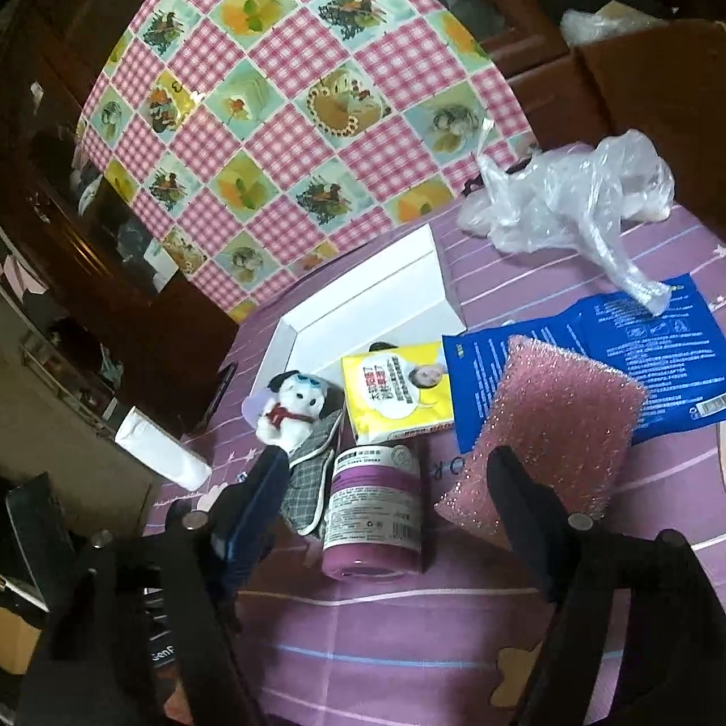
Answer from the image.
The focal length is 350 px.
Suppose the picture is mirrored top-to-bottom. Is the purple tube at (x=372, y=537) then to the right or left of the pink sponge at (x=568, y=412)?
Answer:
Left.
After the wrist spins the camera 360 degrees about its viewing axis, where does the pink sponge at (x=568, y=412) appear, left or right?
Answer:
Right.
